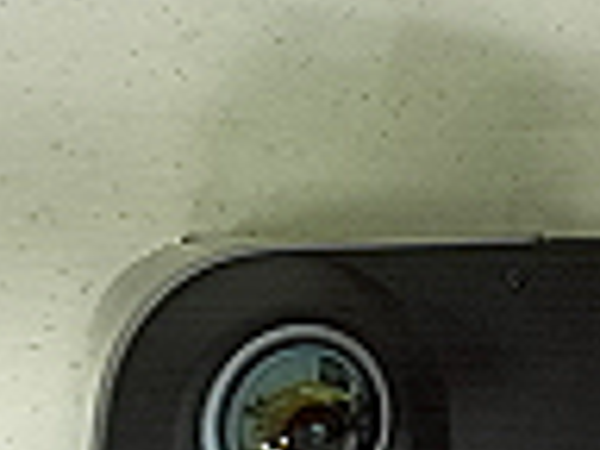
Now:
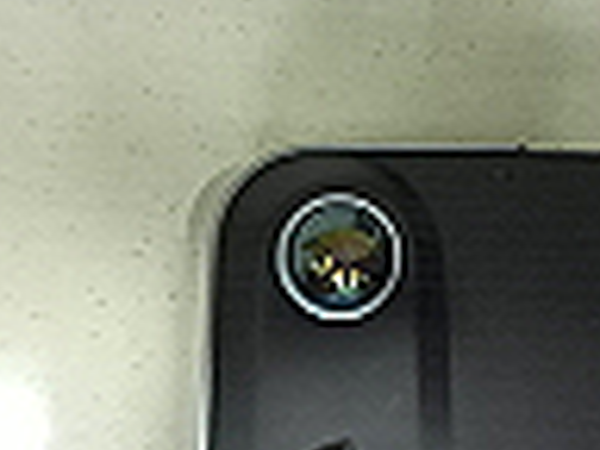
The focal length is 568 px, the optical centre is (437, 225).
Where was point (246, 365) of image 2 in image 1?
out of view
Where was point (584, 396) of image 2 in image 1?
out of view
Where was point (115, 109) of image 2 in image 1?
[13, 167]
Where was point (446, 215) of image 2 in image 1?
[449, 340]
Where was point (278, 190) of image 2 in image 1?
[213, 313]
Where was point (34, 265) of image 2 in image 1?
out of view
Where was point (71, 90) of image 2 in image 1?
out of view
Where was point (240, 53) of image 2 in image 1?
[175, 101]
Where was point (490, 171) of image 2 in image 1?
[503, 276]
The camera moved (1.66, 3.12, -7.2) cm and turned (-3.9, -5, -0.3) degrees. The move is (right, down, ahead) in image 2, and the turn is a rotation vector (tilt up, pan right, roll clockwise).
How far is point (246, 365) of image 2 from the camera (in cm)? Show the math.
In image 1: out of view, so can't triangulate
Depth by eye ~ 23.5 cm
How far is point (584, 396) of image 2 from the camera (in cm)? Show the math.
In image 1: out of view, so can't triangulate
Depth by eye ~ 27.1 cm
